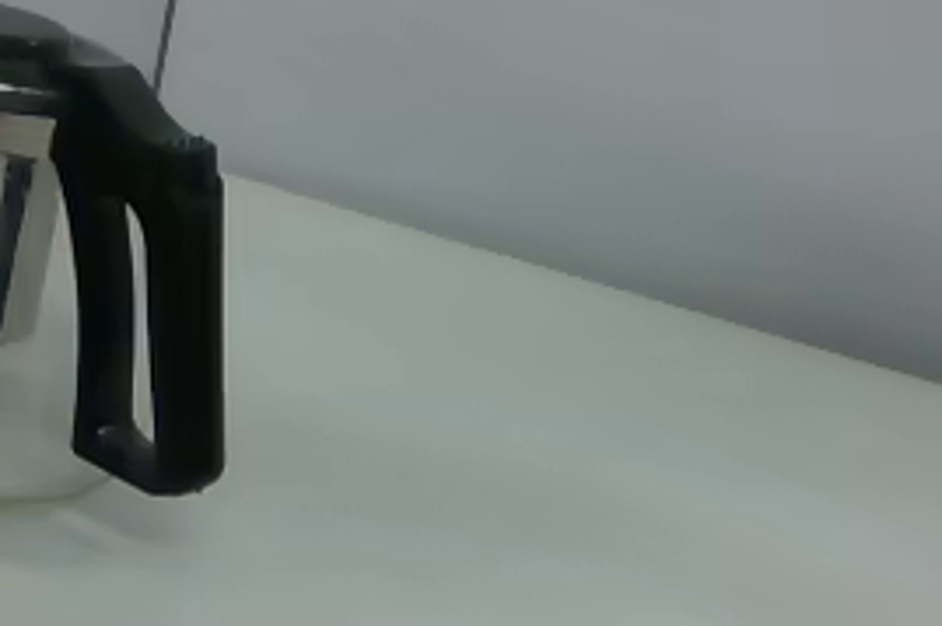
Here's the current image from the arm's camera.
1. the depth at the black handle at column 124, row 159? Answer in meters. Answer in a sentence.
The scene depth at the black handle at column 124, row 159 is 0.519 m.
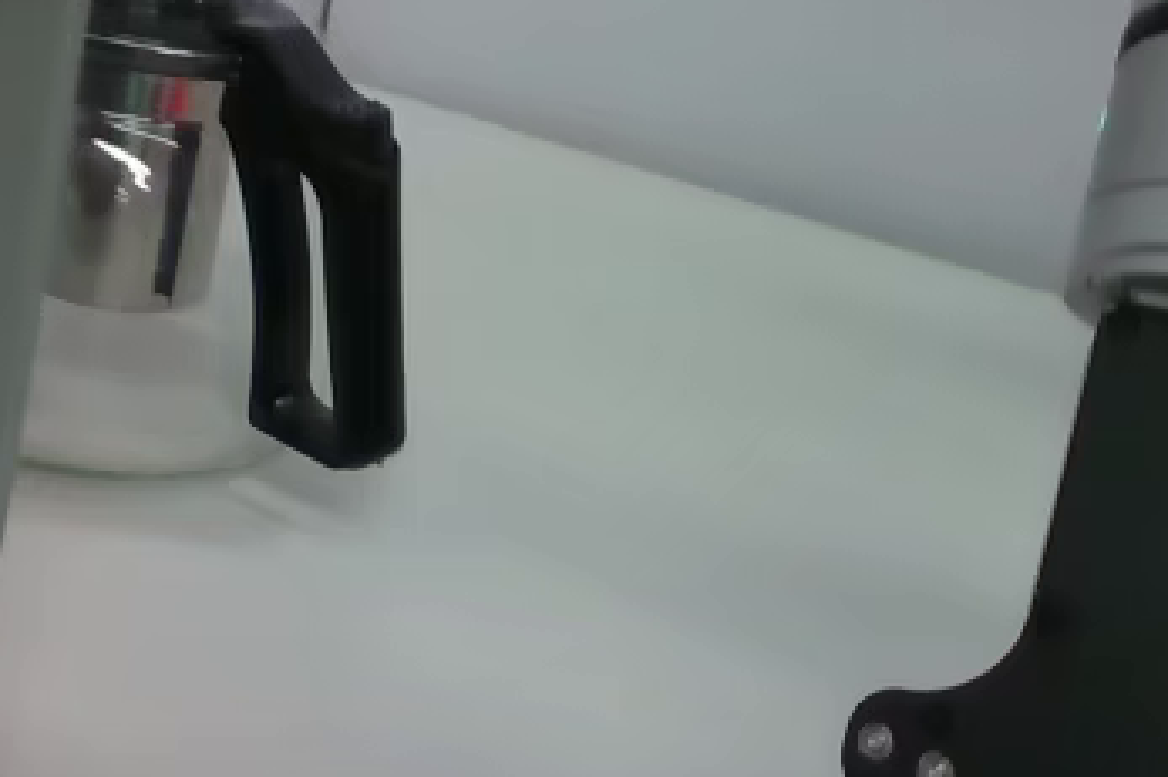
2. the depth at the black handle at column 294, row 119? Answer in meters. Answer in a sentence.
The scene depth at the black handle at column 294, row 119 is 0.484 m.
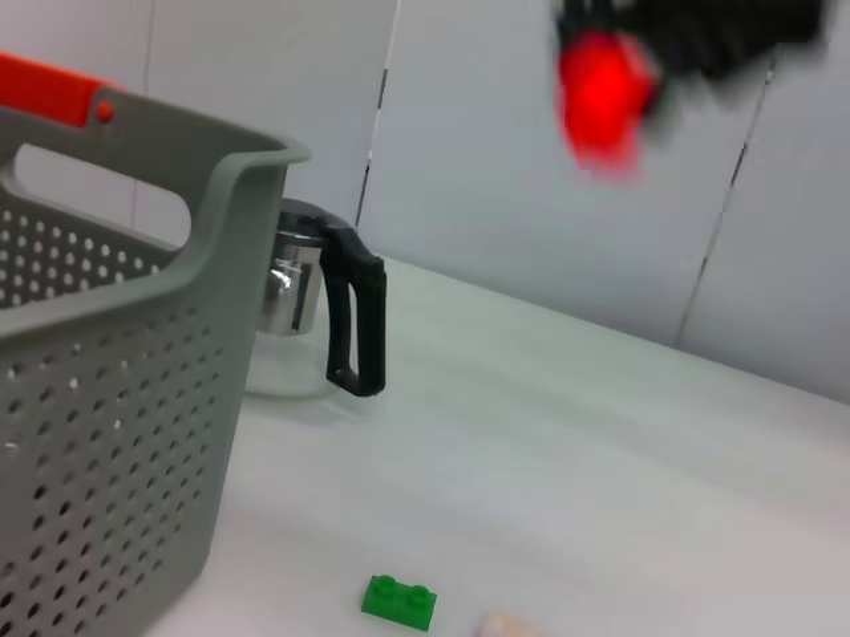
3. the depth at the small green block at column 396, row 603? Answer in meters. Answer in a sentence.
The scene depth at the small green block at column 396, row 603 is 0.363 m.
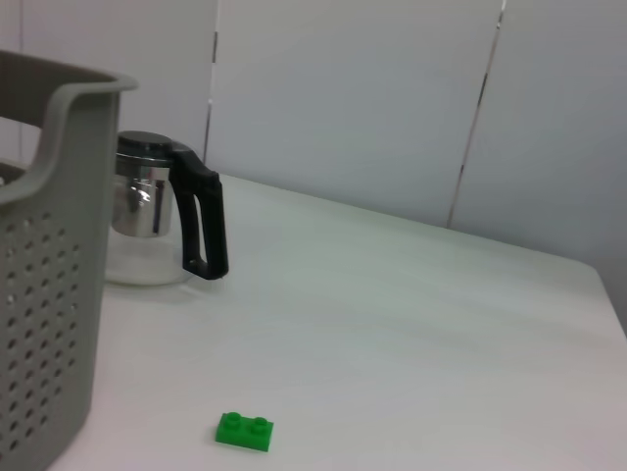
4. the depth at the black handle at column 192, row 181? Answer in meters. Answer in a sentence.
The scene depth at the black handle at column 192, row 181 is 0.480 m.
